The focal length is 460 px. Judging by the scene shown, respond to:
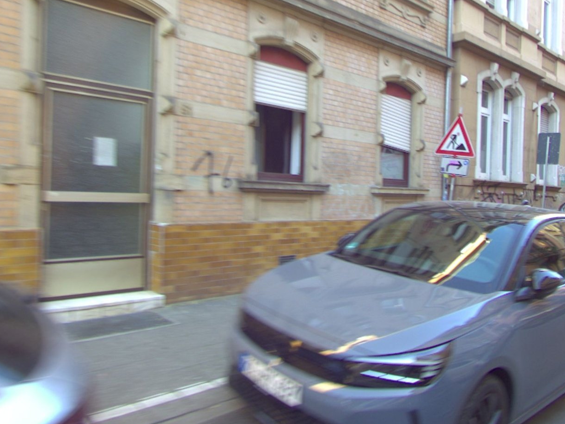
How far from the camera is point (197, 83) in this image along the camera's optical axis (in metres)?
5.60

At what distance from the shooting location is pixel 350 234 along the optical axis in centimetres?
398

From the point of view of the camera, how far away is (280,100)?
667 cm

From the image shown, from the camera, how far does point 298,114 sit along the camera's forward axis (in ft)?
24.1

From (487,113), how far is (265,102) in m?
6.68

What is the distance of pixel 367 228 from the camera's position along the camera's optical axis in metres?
3.88

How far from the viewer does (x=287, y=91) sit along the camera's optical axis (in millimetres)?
6795

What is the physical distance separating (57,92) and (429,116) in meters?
6.80

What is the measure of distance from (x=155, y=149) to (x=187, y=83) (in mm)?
858

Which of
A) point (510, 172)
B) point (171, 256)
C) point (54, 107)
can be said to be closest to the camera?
point (54, 107)

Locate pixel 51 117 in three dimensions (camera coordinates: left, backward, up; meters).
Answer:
(2.39, -4.67, 0.93)

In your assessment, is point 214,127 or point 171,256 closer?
point 171,256

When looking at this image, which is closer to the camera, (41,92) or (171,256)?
(41,92)

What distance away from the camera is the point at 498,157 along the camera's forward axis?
35.5 ft

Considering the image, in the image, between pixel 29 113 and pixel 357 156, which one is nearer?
pixel 29 113

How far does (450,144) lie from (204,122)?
5281mm

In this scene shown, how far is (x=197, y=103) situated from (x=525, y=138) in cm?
925

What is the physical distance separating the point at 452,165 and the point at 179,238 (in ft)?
25.1

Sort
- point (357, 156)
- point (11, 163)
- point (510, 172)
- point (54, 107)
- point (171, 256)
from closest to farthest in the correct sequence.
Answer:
1. point (11, 163)
2. point (54, 107)
3. point (171, 256)
4. point (357, 156)
5. point (510, 172)

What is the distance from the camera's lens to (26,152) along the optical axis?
4.40 metres

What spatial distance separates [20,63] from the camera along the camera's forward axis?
4331 millimetres

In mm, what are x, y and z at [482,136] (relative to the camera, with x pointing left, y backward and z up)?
(-4394, -10096, 1596)

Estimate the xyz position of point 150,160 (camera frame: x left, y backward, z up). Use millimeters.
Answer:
(1552, -5346, 583)
